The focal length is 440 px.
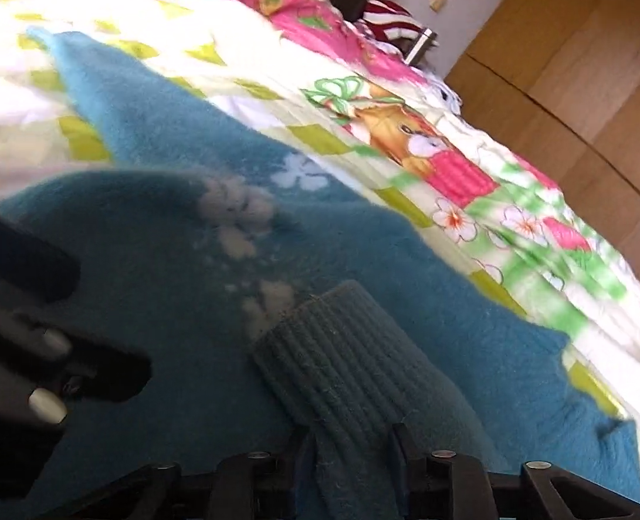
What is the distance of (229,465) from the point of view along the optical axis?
8.5cm

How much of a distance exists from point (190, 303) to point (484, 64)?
2291 millimetres

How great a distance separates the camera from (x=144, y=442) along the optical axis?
11.7cm

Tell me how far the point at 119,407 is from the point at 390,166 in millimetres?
352

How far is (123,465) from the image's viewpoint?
10.8 cm

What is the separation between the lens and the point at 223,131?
11.77 inches

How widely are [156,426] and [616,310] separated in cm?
50.4

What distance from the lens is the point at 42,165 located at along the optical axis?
19.0 cm

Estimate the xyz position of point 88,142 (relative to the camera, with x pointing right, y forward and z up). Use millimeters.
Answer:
(-138, 231, 75)

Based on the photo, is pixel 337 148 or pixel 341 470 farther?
pixel 337 148

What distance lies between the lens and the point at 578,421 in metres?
0.222

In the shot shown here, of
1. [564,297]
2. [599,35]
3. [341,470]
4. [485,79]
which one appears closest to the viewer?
[341,470]

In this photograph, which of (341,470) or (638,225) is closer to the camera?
(341,470)

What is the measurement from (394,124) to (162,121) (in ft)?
0.999

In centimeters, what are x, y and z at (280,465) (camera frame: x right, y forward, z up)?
(-0.9, 9.0, -4.5)

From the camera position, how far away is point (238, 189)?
218mm

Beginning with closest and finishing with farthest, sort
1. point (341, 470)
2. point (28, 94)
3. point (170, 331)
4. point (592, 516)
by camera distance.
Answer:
point (592, 516) → point (341, 470) → point (170, 331) → point (28, 94)

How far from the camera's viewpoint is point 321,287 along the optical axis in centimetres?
21.2

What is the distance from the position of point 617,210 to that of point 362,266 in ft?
6.360

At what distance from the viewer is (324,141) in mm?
414

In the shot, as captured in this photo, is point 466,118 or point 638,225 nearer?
point 638,225

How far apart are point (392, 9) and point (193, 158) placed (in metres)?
1.491

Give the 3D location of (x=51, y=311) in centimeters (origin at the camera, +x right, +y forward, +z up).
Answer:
(-9.5, 13.3, -1.4)
